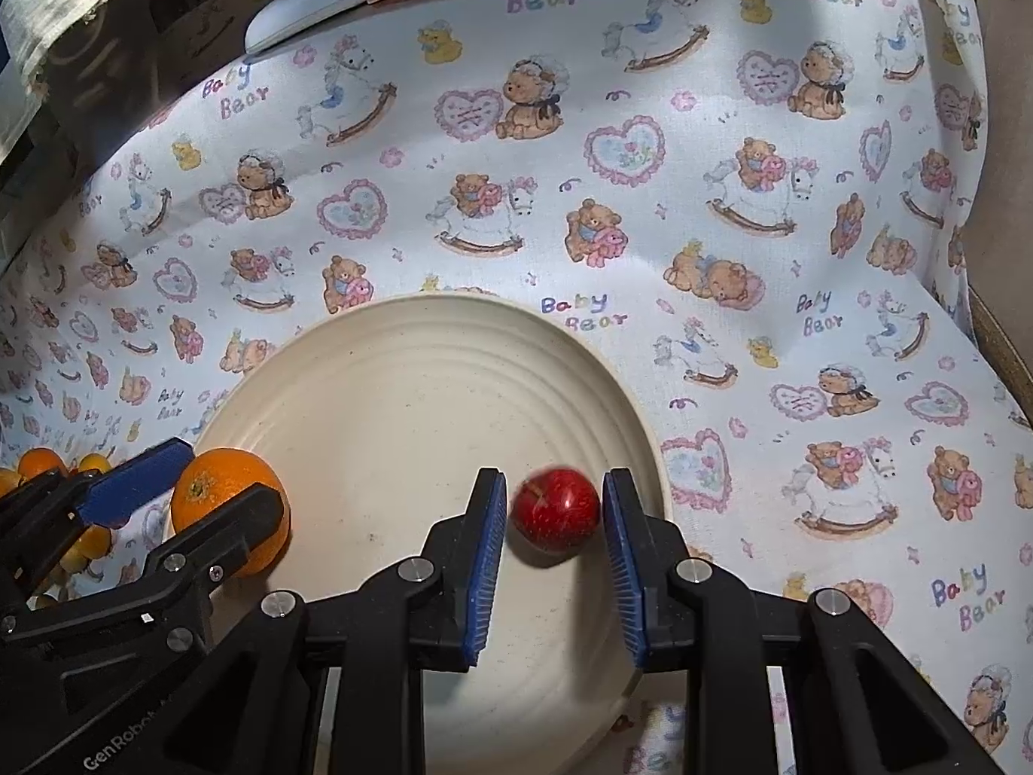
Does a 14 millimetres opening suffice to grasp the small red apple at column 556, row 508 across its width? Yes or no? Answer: No
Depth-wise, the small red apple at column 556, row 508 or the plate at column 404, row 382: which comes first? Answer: The small red apple
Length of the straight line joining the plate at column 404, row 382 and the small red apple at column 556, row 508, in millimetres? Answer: 94 millimetres
